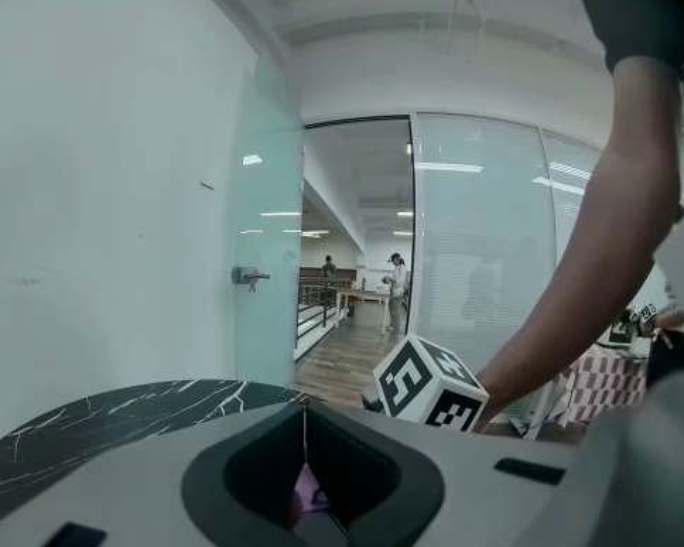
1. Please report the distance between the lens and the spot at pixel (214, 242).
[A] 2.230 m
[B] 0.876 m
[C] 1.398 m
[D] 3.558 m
B
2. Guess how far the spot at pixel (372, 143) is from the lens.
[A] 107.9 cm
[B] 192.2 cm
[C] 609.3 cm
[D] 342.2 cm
B
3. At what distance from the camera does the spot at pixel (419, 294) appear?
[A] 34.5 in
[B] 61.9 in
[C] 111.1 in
B
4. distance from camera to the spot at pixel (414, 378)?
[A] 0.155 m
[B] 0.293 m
A
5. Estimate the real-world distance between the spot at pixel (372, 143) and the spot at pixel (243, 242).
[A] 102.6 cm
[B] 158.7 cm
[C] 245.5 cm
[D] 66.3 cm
B
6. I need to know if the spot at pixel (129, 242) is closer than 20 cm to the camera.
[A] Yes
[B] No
B
